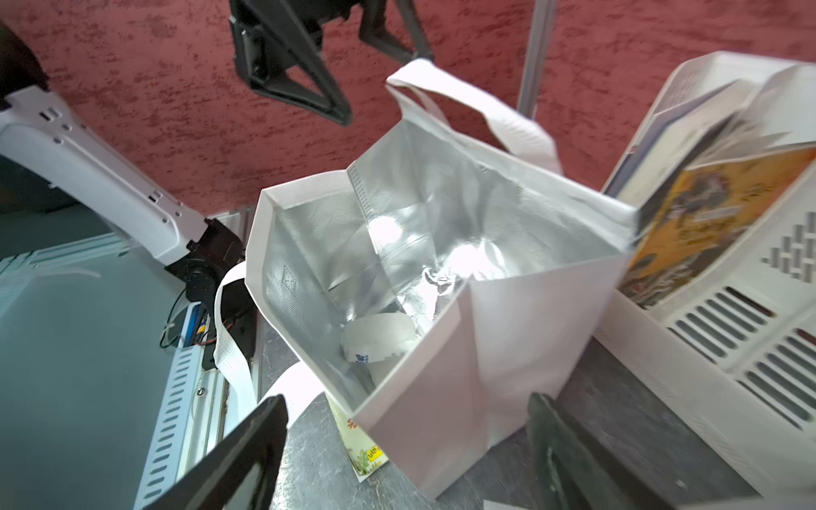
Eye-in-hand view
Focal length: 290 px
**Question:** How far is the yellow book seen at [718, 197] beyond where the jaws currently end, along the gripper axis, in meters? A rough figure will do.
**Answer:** 0.23 meters

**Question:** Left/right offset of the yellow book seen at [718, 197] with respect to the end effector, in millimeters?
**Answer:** right 333 millimeters

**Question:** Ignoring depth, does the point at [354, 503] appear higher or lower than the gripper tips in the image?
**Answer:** lower

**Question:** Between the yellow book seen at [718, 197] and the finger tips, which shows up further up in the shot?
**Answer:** the yellow book seen at [718, 197]

